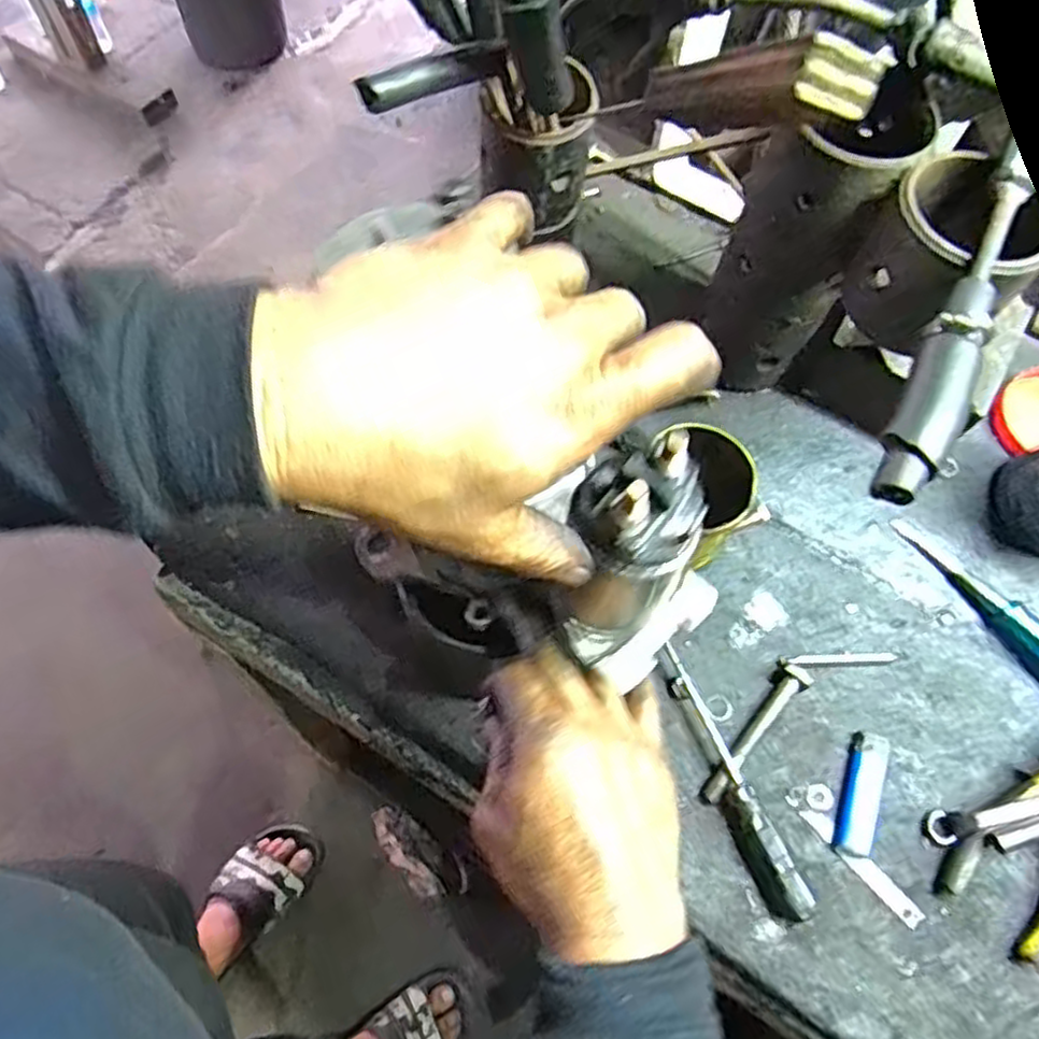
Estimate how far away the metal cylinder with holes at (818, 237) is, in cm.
53.4
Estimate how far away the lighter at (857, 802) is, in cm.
51.7
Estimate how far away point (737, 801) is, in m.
0.501
